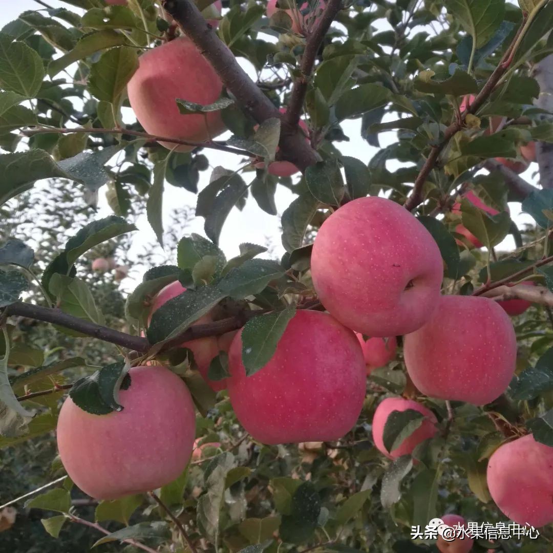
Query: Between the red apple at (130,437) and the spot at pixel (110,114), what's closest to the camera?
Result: the red apple at (130,437)
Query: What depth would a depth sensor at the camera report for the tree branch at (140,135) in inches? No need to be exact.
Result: ~21 inches
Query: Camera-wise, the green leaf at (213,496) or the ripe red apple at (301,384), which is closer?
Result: the ripe red apple
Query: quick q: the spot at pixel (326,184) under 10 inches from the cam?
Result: nope
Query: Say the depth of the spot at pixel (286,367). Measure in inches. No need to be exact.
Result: ~18 inches
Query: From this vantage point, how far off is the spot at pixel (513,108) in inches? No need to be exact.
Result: ~21 inches
